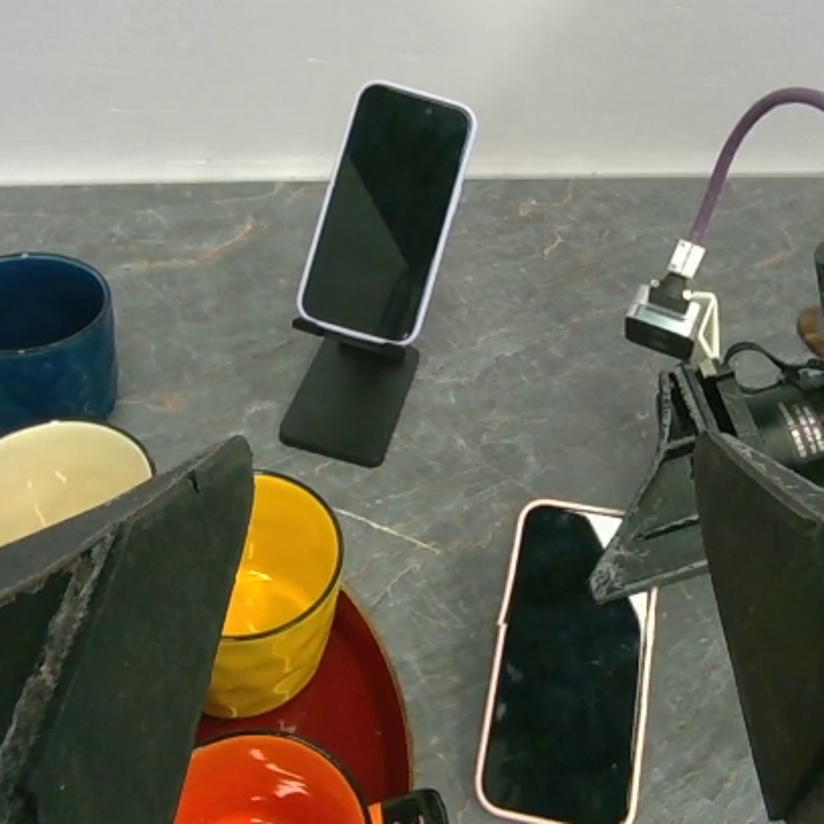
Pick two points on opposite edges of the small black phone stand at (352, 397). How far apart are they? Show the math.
True size ~ 7.1 cm
Endpoints: (300, 384), (401, 410)
Size in pixels = sqrt((401 - 300)**2 + (410 - 384)**2) = 104 px
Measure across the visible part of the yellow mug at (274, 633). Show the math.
True size ~ 10.5 cm
Endpoints: (257, 713), (306, 488)
Size in pixels = sqrt((306 - 257)**2 + (713 - 488)**2) = 230 px
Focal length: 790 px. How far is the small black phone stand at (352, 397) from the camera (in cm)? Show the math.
Distance = focal length * true size / size in pixels = 790 * 7.1 / 104 = 53.9 cm
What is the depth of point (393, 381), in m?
0.56
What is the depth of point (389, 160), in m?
0.47
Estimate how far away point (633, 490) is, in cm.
53.5
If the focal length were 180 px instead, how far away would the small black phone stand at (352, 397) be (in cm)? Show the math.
Distance = focal length * true size / size in pixels = 180 * 7.1 / 104 = 12.3 cm
